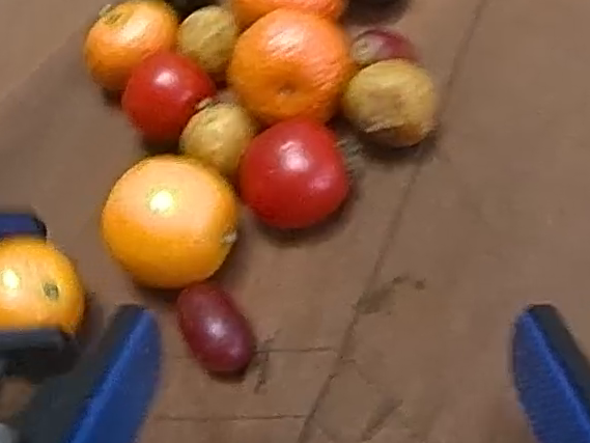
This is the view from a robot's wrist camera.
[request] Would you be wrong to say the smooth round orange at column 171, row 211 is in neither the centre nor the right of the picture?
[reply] no
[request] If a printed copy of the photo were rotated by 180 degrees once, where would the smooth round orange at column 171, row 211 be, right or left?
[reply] right
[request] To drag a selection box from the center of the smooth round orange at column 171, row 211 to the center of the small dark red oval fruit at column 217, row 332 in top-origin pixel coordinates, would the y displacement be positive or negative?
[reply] positive
